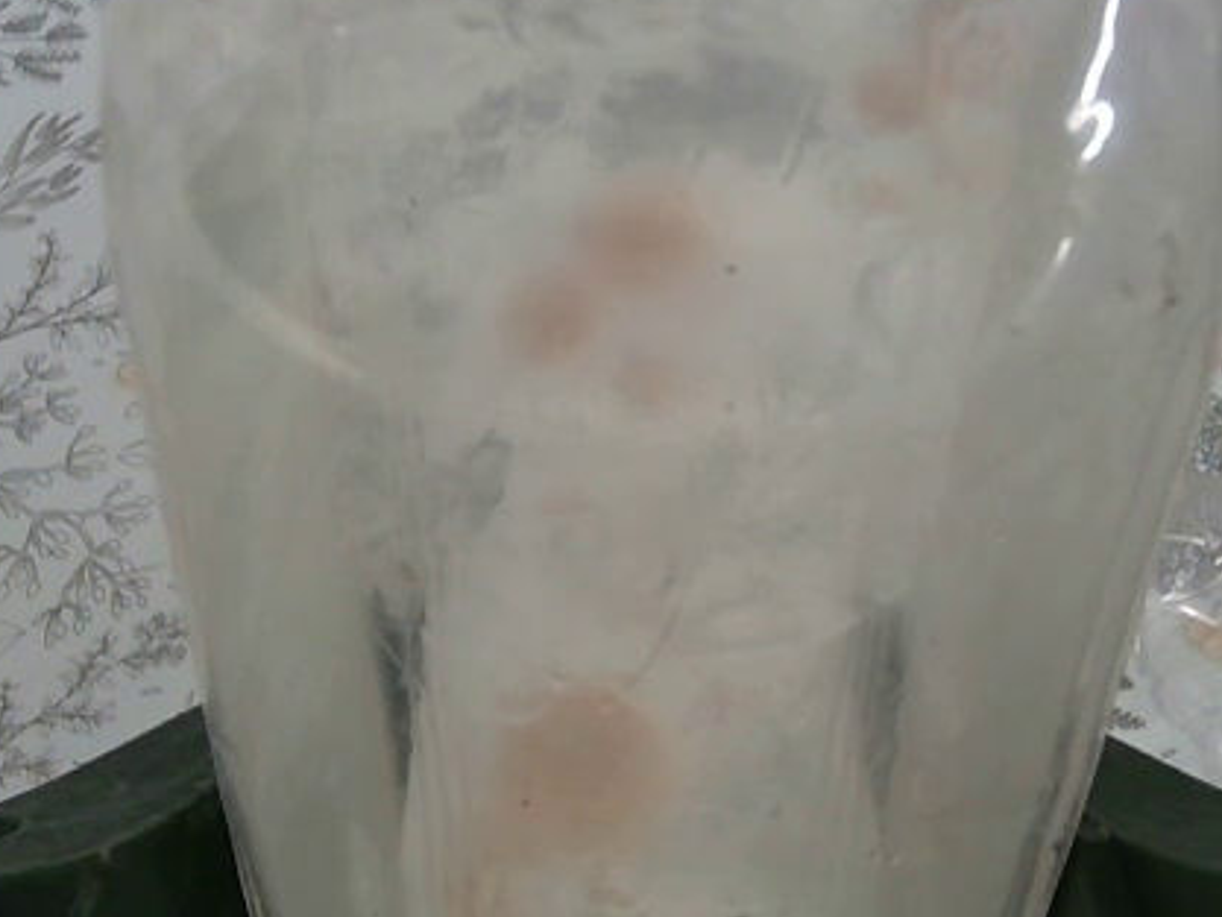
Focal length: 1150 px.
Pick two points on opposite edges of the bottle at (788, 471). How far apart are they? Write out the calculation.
Real span ≈ 31.4 cm
Edges: (159, 471), (1173, 471)
Apparent span = 1173 − 159 = 1014 px
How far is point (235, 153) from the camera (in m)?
0.32
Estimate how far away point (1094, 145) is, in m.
0.37
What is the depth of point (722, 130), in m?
0.31
